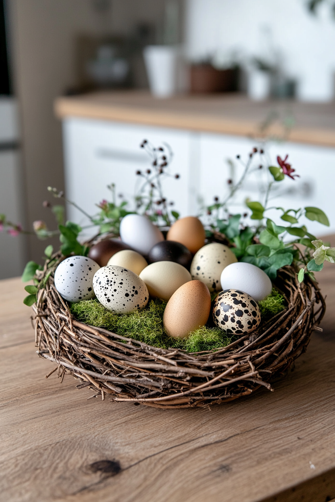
Question: What's the minimum gripper opening that fits around the brown egg at 187,309?
Answer: 3.9 centimeters.

Question: Actual length of the brown egg at 187,309, please.
Answer: 5.7 centimeters.

Question: Quick check: width of the speckled white egg at 120,290?
Answer: 4.1 centimeters.

Question: Please, the length of the bird nest basket at 175,366?
Answer: 22.9 centimeters.

